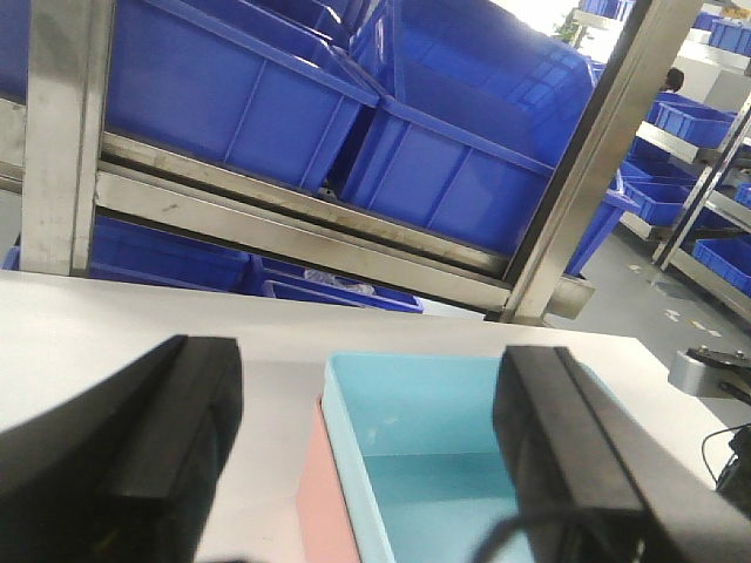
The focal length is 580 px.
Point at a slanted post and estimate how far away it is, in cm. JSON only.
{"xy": [587, 176], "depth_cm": 74.9}
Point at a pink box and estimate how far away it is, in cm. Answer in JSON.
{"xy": [319, 504], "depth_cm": 41.8}
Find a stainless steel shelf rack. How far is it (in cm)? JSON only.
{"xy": [293, 223], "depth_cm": 76.1}
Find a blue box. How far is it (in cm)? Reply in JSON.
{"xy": [446, 469], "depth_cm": 52.3}
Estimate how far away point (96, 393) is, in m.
0.089
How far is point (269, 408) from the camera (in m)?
0.565
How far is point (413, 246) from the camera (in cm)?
86.4
